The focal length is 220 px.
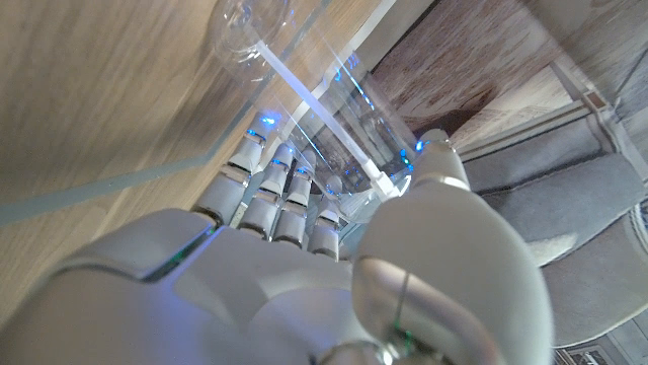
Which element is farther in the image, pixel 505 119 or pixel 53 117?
pixel 505 119

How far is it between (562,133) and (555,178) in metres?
0.055

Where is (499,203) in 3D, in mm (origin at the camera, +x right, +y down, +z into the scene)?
(263, 21, 327)

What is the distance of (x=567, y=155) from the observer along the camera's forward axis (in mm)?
282

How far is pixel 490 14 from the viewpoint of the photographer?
0.272 metres

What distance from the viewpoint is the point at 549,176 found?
0.295 metres

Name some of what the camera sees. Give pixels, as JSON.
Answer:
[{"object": "transparent bottle", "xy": [334, 112]}]

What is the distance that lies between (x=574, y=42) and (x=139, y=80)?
0.417m

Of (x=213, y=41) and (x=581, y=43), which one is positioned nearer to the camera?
(x=213, y=41)

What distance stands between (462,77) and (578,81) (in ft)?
0.389

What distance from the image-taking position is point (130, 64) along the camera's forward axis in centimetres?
10.5

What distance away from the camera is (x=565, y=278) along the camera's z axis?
0.341m

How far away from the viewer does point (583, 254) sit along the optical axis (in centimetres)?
32.1

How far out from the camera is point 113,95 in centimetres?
11.1

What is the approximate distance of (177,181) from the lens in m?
0.251

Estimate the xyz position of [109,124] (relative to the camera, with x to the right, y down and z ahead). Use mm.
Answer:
(-114, -32, 122)

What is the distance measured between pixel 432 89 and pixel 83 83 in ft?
1.144
